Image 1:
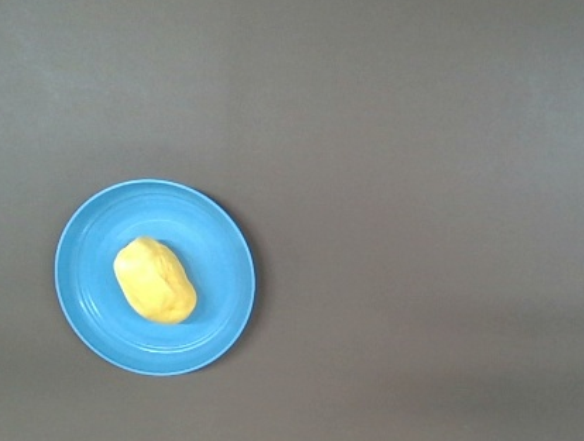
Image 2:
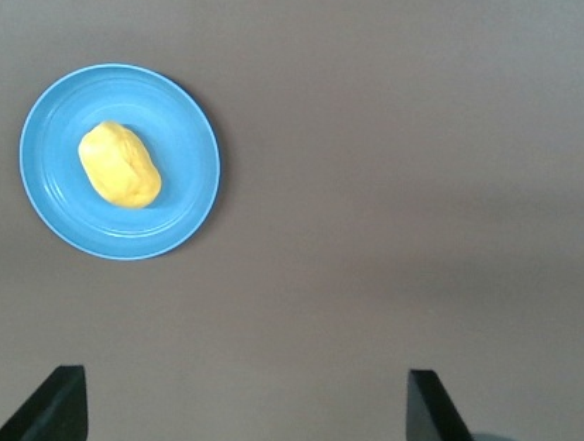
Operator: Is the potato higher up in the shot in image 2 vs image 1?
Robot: yes
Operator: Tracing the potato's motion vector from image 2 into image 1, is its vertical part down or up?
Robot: down
